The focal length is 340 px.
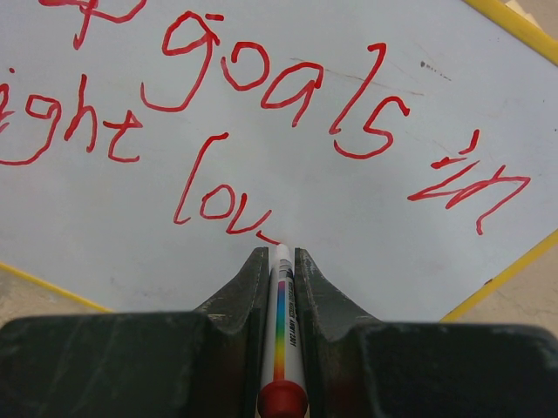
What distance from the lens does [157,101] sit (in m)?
0.159

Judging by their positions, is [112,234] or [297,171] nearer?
[297,171]

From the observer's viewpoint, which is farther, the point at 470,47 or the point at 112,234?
the point at 112,234

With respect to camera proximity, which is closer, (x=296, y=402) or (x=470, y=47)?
(x=296, y=402)

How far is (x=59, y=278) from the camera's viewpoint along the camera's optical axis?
0.231 meters

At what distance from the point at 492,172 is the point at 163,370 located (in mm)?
163

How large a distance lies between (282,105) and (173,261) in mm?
117

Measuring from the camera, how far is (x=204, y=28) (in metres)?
0.141

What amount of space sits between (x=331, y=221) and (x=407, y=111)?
6.4 centimetres

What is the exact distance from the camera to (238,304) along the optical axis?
0.087 metres

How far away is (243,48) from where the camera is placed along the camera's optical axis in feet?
0.467

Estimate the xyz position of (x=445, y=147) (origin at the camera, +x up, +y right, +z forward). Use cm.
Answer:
(3.0, 7.1, 15.0)

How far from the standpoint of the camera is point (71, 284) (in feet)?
0.764

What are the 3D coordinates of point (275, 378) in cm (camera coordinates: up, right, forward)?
(-3.7, -0.2, 7.7)

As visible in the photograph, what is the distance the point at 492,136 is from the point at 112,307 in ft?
0.818

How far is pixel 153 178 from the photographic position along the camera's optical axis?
0.181m

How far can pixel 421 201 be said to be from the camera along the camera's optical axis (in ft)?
0.542

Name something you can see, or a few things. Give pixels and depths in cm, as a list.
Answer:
- words (288,83): 14.6 cm
- white marker (281,323): 9.6 cm
